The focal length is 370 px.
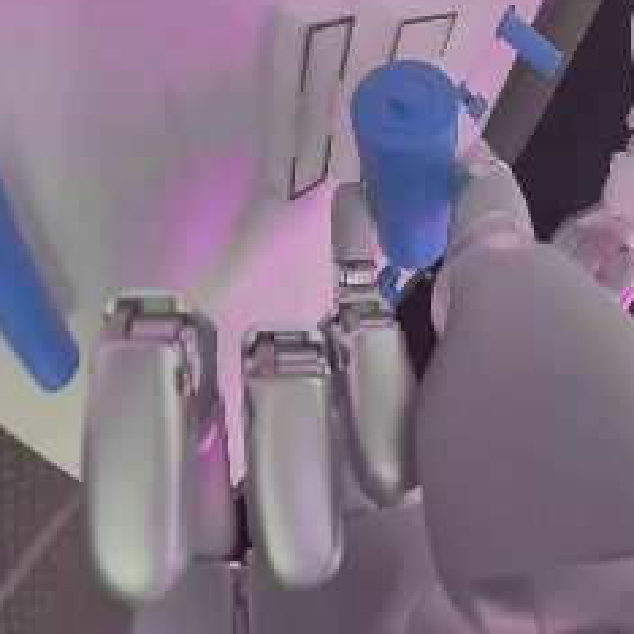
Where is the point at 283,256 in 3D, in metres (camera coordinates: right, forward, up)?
(-0.017, 0.178, 0.023)

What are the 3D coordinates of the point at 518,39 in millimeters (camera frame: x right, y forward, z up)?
(115, 172, 138)

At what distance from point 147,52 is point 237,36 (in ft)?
0.082

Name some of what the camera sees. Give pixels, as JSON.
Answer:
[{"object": "blue peg", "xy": [1, 269]}]

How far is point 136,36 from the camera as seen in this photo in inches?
2.74

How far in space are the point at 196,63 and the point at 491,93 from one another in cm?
28.0

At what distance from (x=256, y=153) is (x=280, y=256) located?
0.191 ft

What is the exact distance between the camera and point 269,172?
0.132m

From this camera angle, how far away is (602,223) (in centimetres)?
26.6

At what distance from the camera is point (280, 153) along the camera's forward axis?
0.399 feet

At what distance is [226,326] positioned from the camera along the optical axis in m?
0.175

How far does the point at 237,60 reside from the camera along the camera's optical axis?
9.3 centimetres

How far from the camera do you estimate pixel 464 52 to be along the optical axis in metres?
0.181

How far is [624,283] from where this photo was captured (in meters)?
0.246
